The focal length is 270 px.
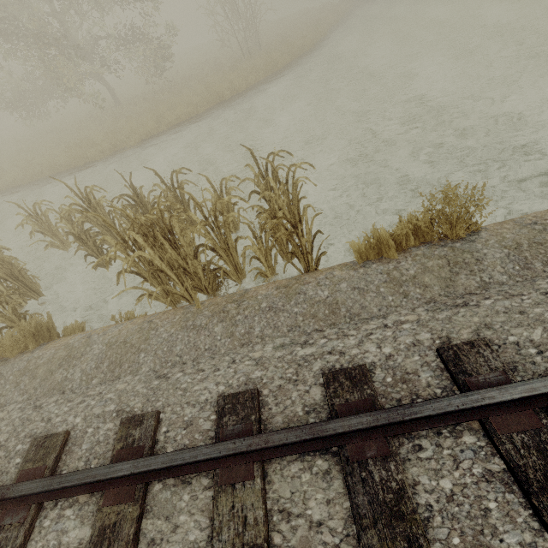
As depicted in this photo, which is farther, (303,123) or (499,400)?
(303,123)

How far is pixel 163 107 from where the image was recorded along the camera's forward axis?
1433cm

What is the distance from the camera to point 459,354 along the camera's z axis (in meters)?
2.22

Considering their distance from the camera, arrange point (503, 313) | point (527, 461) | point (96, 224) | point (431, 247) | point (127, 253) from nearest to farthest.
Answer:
1. point (527, 461)
2. point (503, 313)
3. point (431, 247)
4. point (127, 253)
5. point (96, 224)

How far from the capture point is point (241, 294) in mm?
3809

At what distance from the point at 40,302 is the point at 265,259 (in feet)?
18.4

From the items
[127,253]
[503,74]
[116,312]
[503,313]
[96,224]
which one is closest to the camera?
[503,313]

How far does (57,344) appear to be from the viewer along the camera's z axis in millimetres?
4105

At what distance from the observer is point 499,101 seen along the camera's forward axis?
22.7 feet

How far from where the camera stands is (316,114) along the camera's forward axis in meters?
9.73

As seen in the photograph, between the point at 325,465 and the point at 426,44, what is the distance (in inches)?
647

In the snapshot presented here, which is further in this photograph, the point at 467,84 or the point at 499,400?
the point at 467,84

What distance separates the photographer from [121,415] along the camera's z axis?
2.73 metres

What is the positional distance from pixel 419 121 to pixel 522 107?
2162 millimetres

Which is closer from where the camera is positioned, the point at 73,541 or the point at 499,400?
the point at 499,400

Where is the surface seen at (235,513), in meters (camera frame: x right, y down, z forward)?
(-0.27, 1.67, 1.92)

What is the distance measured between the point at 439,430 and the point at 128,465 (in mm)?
2381

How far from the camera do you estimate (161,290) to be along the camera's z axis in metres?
4.33

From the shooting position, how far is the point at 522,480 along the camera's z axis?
165 centimetres

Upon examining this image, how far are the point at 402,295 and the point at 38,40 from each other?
19.2 meters

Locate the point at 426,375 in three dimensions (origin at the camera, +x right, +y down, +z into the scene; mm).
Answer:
(1247, 828, 2236)

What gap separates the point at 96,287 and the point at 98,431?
14.0 ft

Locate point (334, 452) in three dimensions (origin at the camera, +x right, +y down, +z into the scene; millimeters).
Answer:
(451, 1335, 2049)
